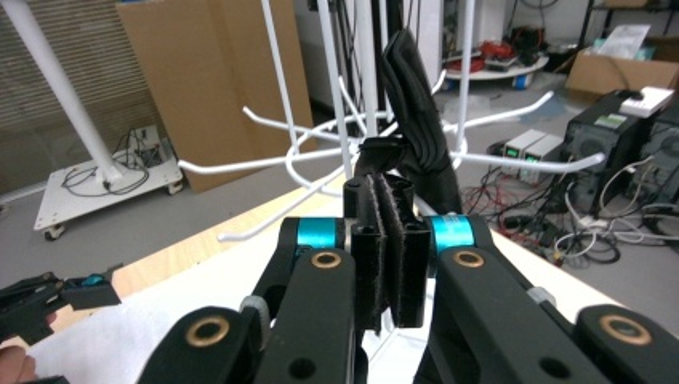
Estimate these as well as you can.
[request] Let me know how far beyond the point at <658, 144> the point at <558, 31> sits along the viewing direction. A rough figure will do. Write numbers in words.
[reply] one hundred fifty-four centimetres
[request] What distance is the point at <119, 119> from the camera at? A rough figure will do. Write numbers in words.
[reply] two hundred five centimetres
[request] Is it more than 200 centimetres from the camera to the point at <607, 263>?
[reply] no
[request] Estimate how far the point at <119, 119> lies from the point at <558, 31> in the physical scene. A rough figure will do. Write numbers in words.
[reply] three hundred twenty-six centimetres
